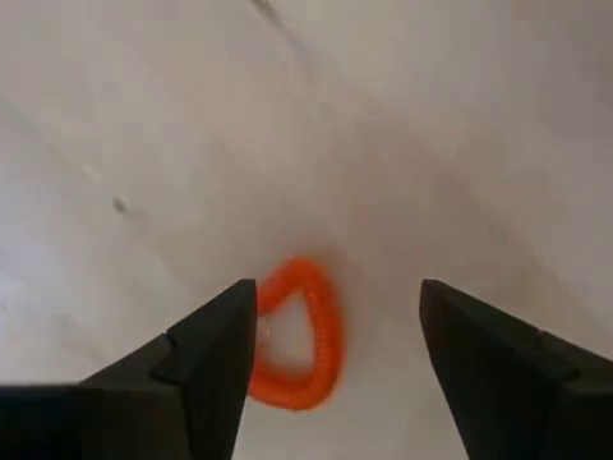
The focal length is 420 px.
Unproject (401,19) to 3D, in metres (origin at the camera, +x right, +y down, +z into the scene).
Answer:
(0.030, -0.067, 0.132)

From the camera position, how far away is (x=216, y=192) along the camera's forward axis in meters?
0.149

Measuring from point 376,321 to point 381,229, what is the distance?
3.3 centimetres

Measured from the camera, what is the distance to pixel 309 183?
14.4 cm

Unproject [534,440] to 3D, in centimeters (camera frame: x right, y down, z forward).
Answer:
(3.5, 3.2, 6.4)

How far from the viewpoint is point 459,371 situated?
8.7cm

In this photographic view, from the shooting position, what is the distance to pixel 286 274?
5.82 inches

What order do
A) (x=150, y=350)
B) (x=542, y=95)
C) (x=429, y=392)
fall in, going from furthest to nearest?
(x=429, y=392)
(x=542, y=95)
(x=150, y=350)

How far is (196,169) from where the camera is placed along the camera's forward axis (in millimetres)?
149

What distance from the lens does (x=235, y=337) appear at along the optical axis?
81mm

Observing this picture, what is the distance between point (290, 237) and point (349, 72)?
0.193ft

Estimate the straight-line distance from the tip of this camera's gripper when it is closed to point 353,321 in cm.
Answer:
4.3

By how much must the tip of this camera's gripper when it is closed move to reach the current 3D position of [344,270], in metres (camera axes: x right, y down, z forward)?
(0.003, -0.004, 0.037)

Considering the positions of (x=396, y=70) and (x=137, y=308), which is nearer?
(x=396, y=70)

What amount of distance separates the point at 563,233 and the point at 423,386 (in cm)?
7.1

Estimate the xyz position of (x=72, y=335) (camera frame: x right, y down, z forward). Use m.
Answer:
(-0.095, 0.043, 0.167)

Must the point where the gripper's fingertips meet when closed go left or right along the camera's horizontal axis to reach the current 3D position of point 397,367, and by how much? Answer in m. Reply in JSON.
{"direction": "right", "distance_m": 0.023}

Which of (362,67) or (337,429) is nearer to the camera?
(362,67)

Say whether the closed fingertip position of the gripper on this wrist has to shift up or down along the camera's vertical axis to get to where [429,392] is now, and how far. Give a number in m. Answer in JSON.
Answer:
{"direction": "down", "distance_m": 0.041}

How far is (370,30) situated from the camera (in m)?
0.134

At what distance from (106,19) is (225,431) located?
0.466 ft

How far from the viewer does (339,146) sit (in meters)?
0.141

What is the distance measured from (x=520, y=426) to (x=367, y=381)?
9.0cm

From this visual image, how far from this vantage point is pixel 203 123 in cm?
14.6

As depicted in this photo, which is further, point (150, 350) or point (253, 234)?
point (253, 234)

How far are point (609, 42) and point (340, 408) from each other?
0.150 meters

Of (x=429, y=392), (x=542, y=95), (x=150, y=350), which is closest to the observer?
(x=150, y=350)
